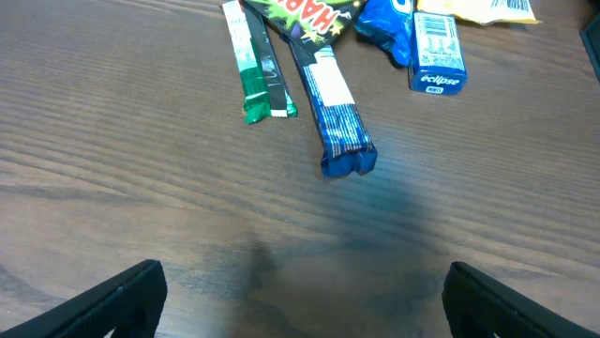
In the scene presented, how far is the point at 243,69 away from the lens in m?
0.225

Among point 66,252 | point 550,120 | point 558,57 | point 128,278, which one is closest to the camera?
point 128,278

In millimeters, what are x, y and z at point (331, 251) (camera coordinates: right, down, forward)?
(17, 49, 181)

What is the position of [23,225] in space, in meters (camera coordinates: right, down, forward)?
(-0.165, 0.034, 0.179)

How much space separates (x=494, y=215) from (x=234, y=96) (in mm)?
201

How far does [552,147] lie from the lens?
0.743 ft

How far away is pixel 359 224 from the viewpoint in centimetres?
18.9

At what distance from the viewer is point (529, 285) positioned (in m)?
0.176

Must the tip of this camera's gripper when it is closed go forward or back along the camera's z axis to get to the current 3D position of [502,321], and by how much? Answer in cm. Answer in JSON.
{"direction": "back", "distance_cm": 2.7}

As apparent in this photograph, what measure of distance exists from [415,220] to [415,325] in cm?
6.1

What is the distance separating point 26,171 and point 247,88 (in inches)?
6.03

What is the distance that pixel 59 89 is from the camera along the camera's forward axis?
229mm

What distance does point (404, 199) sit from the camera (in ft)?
0.655

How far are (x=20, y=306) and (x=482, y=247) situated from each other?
0.262m

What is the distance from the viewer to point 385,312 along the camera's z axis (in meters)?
0.166

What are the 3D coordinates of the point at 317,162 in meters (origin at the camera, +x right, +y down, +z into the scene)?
(0.010, -0.004, 0.209)

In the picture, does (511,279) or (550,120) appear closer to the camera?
(511,279)

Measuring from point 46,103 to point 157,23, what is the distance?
11.2cm

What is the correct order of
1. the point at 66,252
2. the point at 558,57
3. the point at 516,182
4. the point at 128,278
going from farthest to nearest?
1. the point at 558,57
2. the point at 516,182
3. the point at 66,252
4. the point at 128,278

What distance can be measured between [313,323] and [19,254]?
170 mm

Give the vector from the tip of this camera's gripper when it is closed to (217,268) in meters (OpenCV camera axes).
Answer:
(-0.047, 0.022, 0.078)

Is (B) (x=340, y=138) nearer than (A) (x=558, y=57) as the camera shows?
Yes

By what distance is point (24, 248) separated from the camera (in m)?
0.173

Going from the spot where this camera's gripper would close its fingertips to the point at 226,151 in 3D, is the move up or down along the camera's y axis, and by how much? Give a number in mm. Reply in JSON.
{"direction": "up", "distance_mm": 46}

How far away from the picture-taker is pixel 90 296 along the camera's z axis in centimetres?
6.8

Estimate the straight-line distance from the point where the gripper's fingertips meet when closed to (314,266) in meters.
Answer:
0.084
